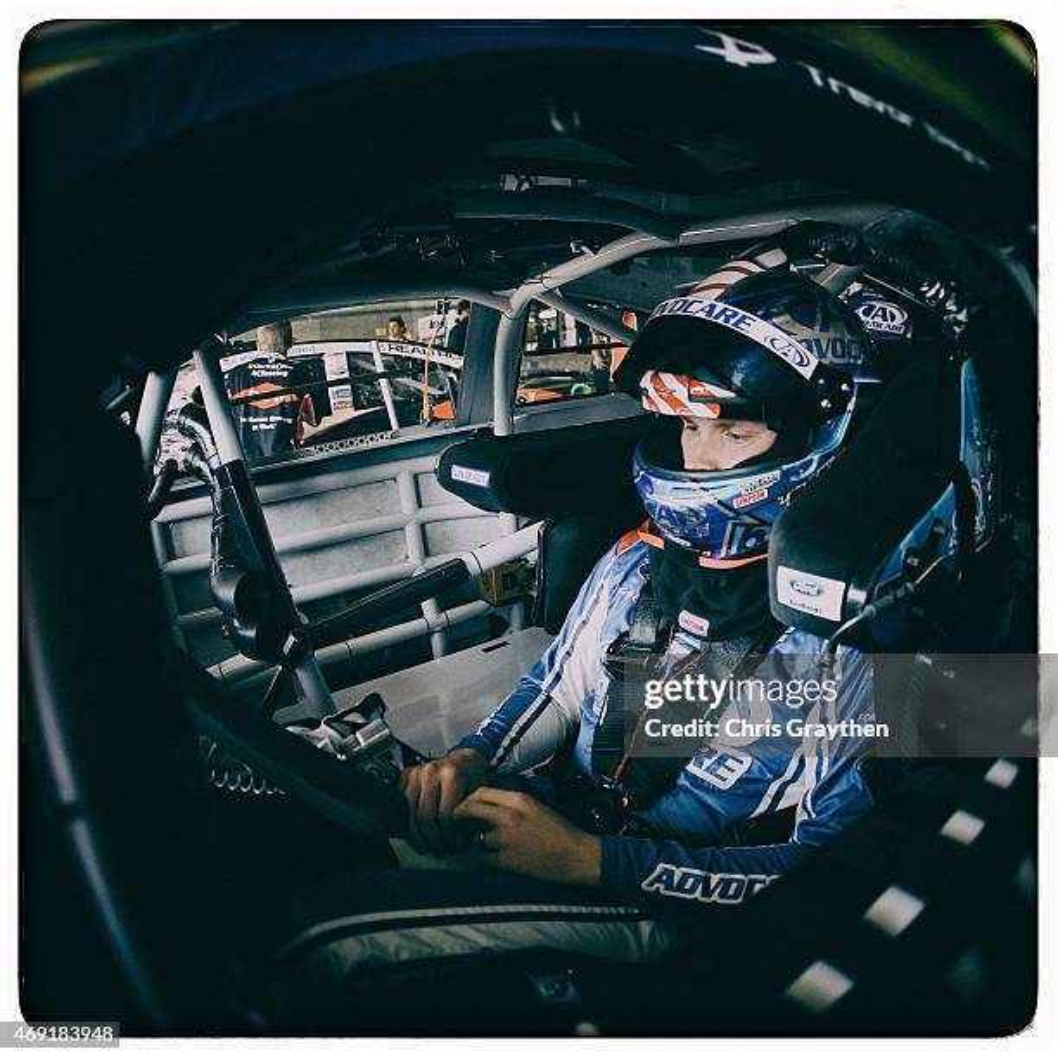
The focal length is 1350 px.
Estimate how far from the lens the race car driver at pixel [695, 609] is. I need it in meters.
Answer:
around 1.48 m
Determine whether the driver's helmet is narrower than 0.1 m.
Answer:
no
